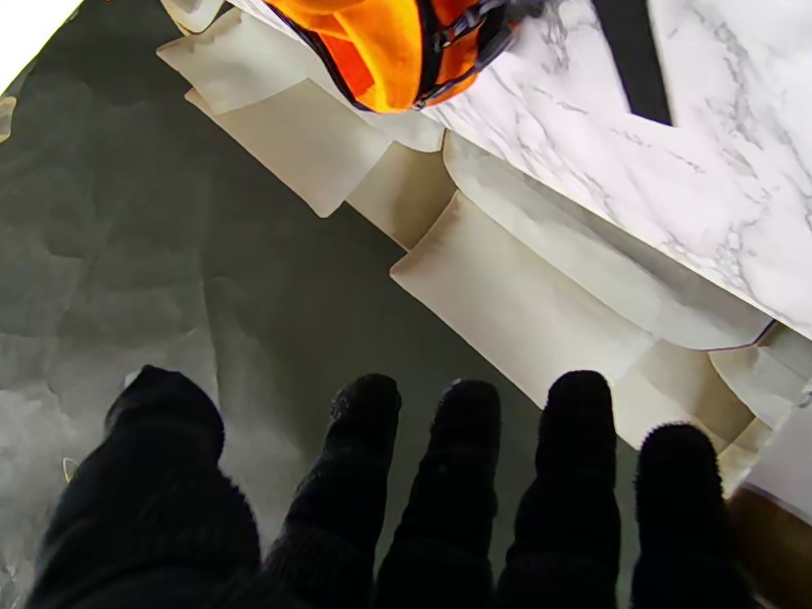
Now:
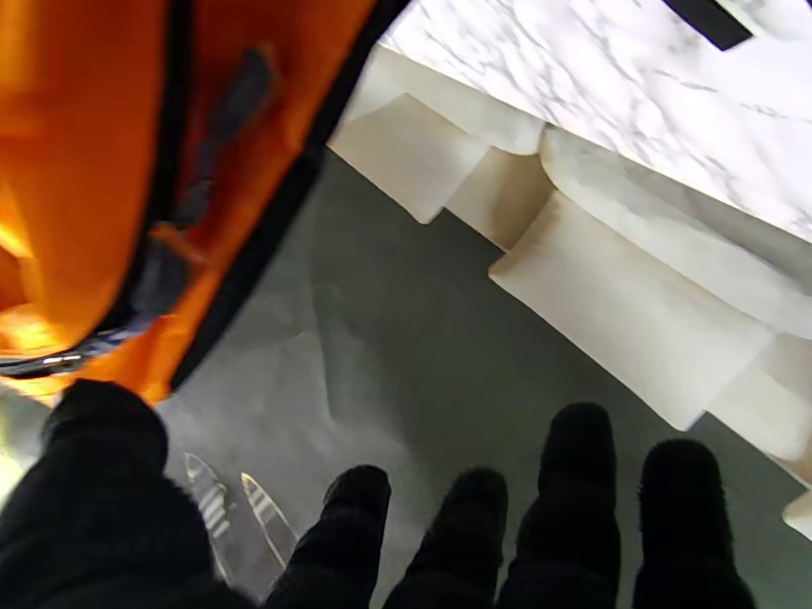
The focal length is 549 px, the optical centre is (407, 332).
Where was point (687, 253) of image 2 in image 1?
[577, 259]
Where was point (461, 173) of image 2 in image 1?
[363, 166]
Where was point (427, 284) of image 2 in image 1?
[325, 281]
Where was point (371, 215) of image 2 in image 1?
[270, 206]
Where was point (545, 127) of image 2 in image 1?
[446, 128]
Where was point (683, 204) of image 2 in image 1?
[574, 212]
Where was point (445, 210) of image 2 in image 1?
[346, 204]
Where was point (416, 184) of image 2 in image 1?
[317, 175]
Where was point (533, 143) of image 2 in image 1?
[436, 141]
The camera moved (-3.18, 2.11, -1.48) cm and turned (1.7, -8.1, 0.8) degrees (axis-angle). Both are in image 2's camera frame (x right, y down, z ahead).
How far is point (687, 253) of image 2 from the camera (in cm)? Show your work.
In image 1: (577, 259)
Lens distortion: small
With the camera's turn undone = (577, 259) rotated by (-1.7, 8.1, -0.8) degrees = (665, 269)
Disparity in x = 665 - 687 = -22 px
Pixels from centre = 665 - 407 = 258 px
Depth = (focal length · move right - pixels from centre · move ahead) / disparity = (549 · (-3.18) - 258 · (-1.48)) / (-22) = (-1745.82 - (-381.84)) / (-22) = -1363.98 / (-22) = 62.0 cm
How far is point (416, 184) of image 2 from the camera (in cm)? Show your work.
In image 1: (317, 175)
Lens distortion: small
With the camera's turn undone = (317, 175) rotated by (-1.7, 8.1, -0.8) degrees = (394, 195)
Disparity in x = 394 - 416 = -22 px
Pixels from centre = 394 - 407 = -13 px
Depth = (focal length · move right - pixels from centre · move ahead) / disparity = (549 · (-3.18) - (-13) · (-1.48)) / (-22) = (-1745.82 - 19.24) / (-22) = -1765.06 / (-22) = 80.2 cm
